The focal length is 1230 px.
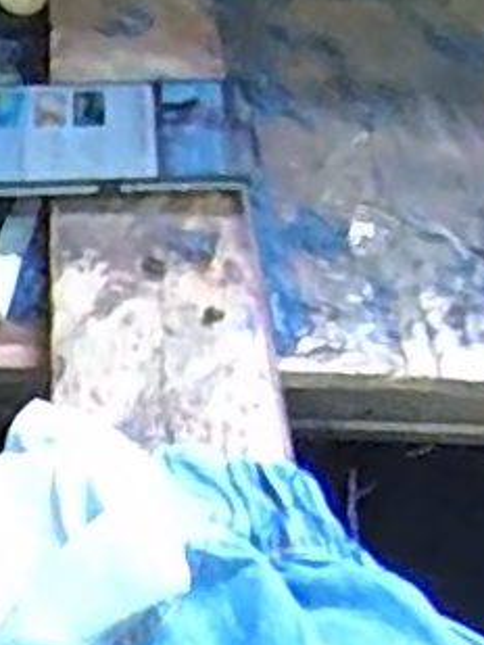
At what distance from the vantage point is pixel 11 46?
0.675 m

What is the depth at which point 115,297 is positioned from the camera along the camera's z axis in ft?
1.744

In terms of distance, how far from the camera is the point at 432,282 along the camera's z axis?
59.7cm

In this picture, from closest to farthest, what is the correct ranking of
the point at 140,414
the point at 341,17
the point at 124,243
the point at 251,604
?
1. the point at 251,604
2. the point at 140,414
3. the point at 124,243
4. the point at 341,17

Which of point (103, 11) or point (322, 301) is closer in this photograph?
point (322, 301)

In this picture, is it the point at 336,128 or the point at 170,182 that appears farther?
the point at 336,128

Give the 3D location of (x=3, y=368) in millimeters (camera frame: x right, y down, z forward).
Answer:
(-104, 20, 536)

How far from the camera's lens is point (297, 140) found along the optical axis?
0.653 meters

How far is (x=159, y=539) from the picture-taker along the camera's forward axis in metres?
0.405

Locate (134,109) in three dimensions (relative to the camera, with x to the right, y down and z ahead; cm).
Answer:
(-5.3, -10.4, 60.1)

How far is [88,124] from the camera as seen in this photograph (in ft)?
1.939

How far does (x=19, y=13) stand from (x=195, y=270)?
0.762ft

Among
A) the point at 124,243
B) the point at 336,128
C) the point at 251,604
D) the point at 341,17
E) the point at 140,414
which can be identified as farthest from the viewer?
the point at 341,17

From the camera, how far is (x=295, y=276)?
1.928 feet

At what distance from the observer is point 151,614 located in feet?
1.331

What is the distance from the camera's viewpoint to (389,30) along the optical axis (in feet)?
2.448

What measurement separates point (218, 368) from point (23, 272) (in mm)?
111

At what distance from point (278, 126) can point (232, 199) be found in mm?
98

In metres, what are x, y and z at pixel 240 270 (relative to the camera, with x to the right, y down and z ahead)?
(-0.001, -0.023, 0.552)

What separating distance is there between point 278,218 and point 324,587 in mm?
231

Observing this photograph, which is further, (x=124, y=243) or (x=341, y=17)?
(x=341, y=17)

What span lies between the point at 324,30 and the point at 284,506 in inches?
14.45

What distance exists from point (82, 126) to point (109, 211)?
0.170 feet
